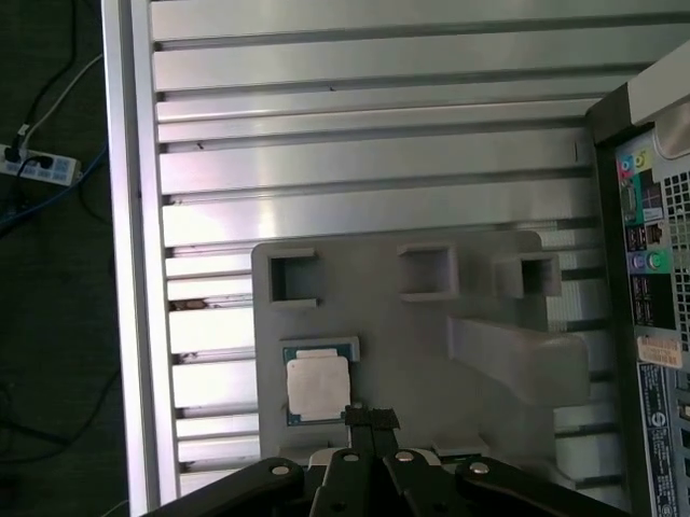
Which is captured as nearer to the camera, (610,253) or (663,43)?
(610,253)

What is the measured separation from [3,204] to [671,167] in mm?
1358

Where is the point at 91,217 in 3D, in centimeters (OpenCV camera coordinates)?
(-67.1, -12.4, 111.9)

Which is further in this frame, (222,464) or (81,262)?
(81,262)

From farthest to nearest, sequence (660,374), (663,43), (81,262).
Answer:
(81,262) → (663,43) → (660,374)

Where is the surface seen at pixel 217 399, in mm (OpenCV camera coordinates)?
(-94, 100, 314)

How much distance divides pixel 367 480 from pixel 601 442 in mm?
304

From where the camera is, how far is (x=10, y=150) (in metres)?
1.098

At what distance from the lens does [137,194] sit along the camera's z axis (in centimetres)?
32.3

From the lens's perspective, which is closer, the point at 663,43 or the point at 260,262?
the point at 260,262

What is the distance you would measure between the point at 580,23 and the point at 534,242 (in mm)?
181

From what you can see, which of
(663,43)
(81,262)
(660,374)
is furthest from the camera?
(81,262)

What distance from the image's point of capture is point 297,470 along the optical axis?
10.9 centimetres

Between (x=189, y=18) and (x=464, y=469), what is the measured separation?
14.07 inches

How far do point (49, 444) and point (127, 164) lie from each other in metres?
1.135

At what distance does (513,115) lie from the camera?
1.084ft

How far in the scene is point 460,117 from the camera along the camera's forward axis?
0.329 meters

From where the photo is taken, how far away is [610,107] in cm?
29.3

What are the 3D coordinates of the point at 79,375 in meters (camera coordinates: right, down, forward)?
(-0.698, 0.294, 1.109)

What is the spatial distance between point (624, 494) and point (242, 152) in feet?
1.274

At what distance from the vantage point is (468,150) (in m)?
0.328

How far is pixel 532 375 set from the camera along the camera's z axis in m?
0.177

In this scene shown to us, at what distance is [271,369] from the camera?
309 millimetres
